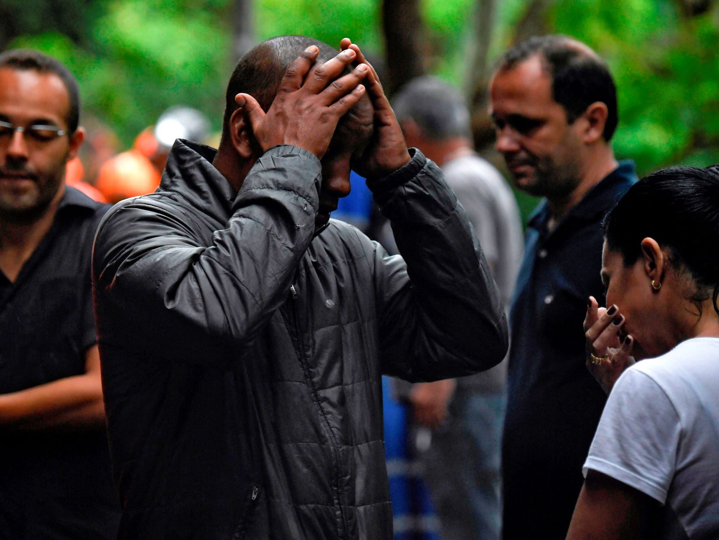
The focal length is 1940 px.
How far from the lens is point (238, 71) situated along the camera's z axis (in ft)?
15.9

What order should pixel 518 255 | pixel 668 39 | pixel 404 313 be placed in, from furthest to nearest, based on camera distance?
pixel 668 39
pixel 518 255
pixel 404 313

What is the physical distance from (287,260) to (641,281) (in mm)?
852

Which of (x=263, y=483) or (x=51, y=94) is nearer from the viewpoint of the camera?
(x=263, y=483)

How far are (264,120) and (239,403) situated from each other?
67 cm

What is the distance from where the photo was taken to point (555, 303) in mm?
6977

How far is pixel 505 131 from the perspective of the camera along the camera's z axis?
7.88 meters

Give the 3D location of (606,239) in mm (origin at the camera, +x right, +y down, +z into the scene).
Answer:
(612, -76, 4809)

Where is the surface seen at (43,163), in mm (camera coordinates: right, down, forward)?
(-1164, -393, 7145)

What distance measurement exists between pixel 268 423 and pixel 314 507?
23 cm

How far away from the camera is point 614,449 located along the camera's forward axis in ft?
13.5

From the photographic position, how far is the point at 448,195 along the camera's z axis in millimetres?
5049

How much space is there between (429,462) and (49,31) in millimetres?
36528

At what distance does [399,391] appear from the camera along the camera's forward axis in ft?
39.9

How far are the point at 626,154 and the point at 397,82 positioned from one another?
2259 millimetres

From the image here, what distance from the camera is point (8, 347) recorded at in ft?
21.4

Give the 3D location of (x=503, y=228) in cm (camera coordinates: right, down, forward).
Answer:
(87, -25, 1171)

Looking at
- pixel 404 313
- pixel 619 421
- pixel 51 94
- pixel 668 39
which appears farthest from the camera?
pixel 668 39

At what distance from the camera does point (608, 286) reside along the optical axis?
4824mm

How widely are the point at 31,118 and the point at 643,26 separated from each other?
1470 centimetres

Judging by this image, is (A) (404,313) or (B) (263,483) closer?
(B) (263,483)

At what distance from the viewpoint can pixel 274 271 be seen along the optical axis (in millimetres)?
4280

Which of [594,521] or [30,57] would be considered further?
[30,57]
